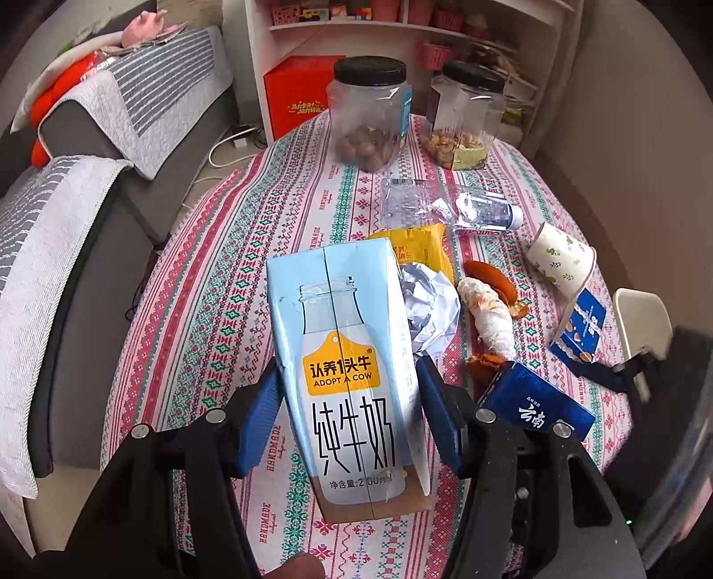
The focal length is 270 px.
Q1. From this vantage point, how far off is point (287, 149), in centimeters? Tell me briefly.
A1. Point (287, 149) lies at roughly 41.7 cm from the camera.

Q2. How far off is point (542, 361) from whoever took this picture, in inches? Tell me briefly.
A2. Point (542, 361) lies at roughly 9.1 in from the camera.

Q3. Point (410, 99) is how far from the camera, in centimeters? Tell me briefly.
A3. The distance between the lens and point (410, 99) is 30.8 cm.

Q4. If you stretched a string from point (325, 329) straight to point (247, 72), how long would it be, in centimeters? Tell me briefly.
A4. Point (325, 329) and point (247, 72) sit about 123.3 cm from each other.

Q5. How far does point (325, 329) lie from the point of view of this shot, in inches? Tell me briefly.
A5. Relative to the camera, point (325, 329) sits at a depth of 3.9 in.

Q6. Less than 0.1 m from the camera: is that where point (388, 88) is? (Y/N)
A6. N

